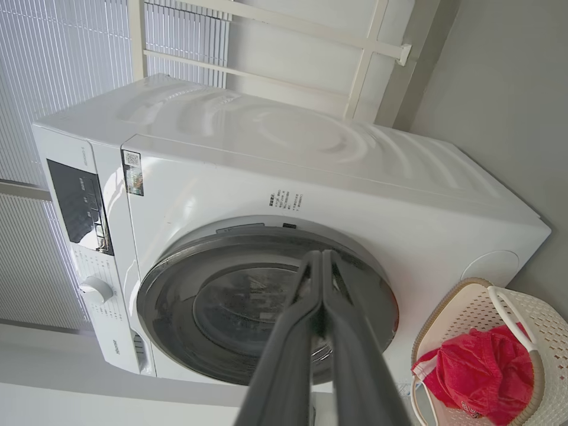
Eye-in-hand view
Let me know the depth of point x=455, y=260. Measure in cm.
=> 45.1 cm
What distance is point x=181, y=218 from the camera at? Measure in cm.
=> 43.1 cm
Hey, which is nearer the camera, point x=240, y=218 or point x=349, y=32?
=> point x=240, y=218
Which is at less depth: point x=10, y=166 or point x=36, y=73?
=> point x=36, y=73
Tell me how far into the scene point x=81, y=217 sits, measured from the camera. Measure in cm.
=> 43.3 cm
what is distance between point x=349, y=32 and point x=455, y=260
Measure in cm.
=> 96.1 cm
